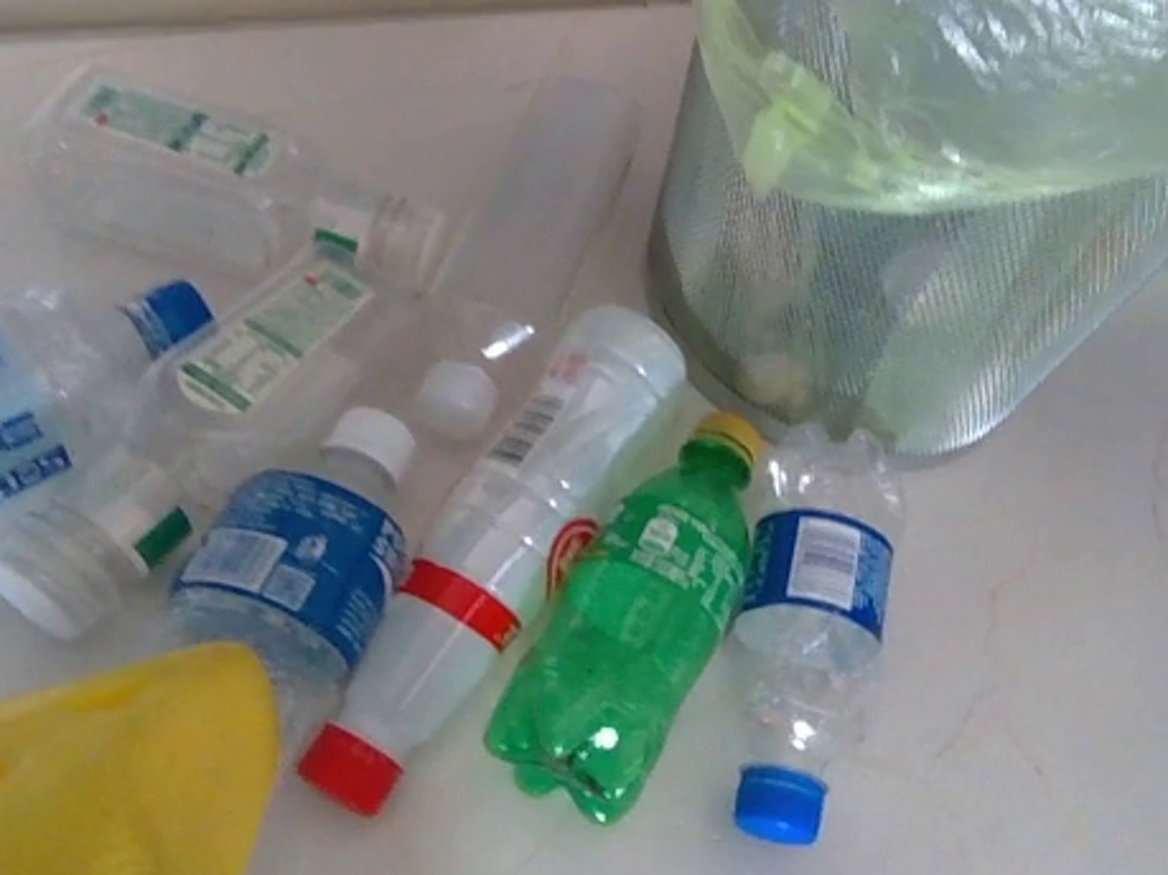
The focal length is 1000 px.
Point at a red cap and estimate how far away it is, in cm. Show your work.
Location: (344, 766)
Opposite edges: (313, 746), (387, 795)
Size in the image = √((387 - 313)² + (795 - 746)²) = 89 px
Actual size ≈ 2.8 cm
Distance = focal length × actual size / size in the image = 1000 × 2.8 / 89 = 31.5 cm
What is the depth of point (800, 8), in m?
0.307
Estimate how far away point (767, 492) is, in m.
0.418
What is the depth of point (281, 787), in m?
0.325
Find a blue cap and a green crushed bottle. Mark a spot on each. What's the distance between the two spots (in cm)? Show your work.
Blue cap: pixel (779, 799), depth ≈ 33.7 cm
Green crushed bottle: pixel (586, 710), depth ≈ 32.1 cm
Offset across the image ≈ 7.3 cm
Depth offset = 33.7 - 32.1 = 1.6 cm
Straight-line distance = √(offset across the image² + depth offset²) = √(7.3² + 1.6²) = 7.5 cm
